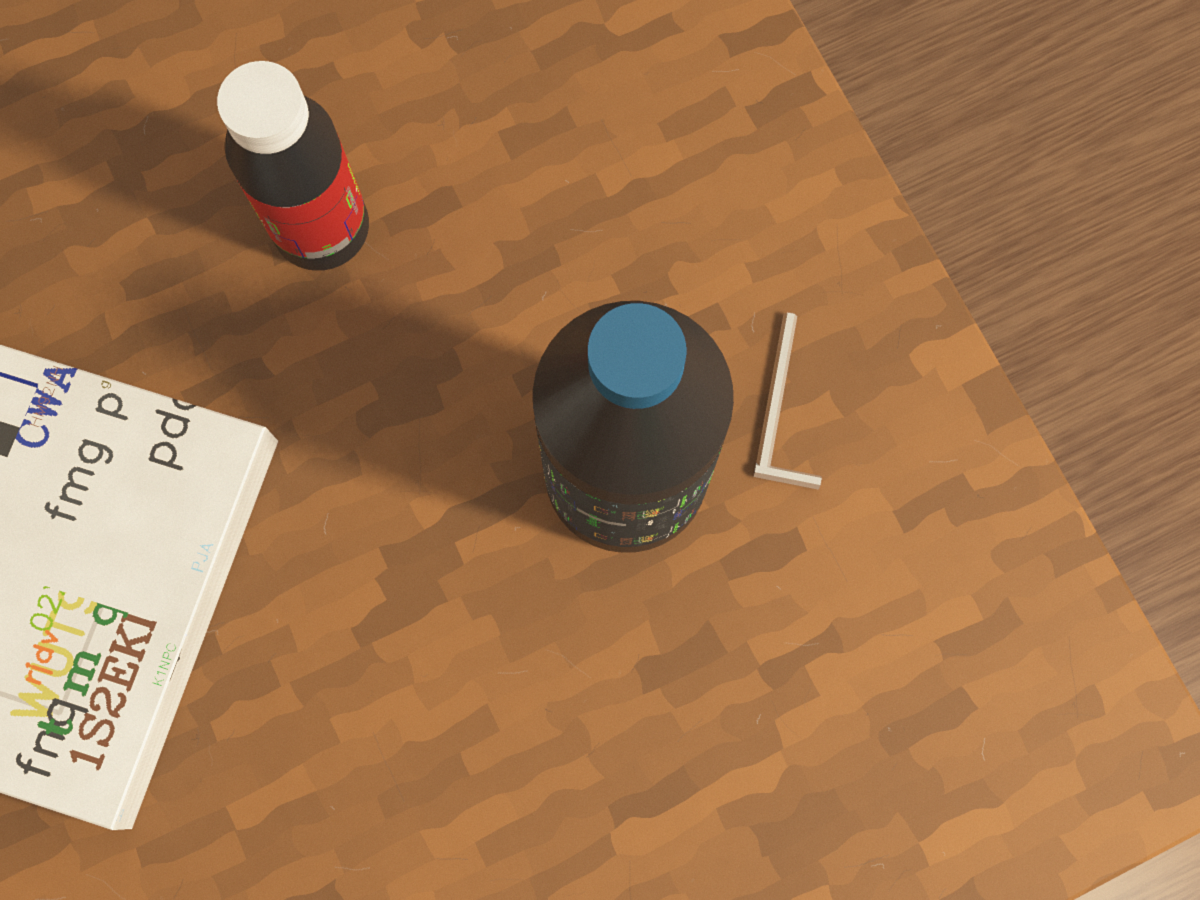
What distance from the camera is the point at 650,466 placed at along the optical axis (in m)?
0.475

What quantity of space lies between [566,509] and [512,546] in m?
0.050

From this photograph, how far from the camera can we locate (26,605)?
569mm

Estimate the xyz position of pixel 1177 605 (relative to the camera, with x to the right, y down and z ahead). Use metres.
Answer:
(0.614, 0.165, 1.543)

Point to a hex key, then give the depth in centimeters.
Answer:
[774,414], 60.8 centimeters

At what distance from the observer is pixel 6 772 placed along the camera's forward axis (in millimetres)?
554

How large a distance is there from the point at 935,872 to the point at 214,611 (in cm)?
30.7

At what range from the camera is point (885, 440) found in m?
0.611

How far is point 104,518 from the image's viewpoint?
22.72 inches

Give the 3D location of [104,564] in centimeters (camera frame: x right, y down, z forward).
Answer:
(-19.5, 4.5, 57.3)

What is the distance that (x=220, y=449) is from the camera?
22.98 inches

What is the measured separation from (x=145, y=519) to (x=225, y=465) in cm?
3.8

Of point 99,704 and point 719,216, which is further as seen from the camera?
point 719,216

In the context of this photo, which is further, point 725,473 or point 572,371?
point 725,473

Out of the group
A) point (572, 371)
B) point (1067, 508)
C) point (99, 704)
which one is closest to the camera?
point (572, 371)

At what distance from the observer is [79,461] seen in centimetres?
58.2

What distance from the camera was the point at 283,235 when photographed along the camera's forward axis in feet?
1.941

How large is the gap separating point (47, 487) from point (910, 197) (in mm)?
1252
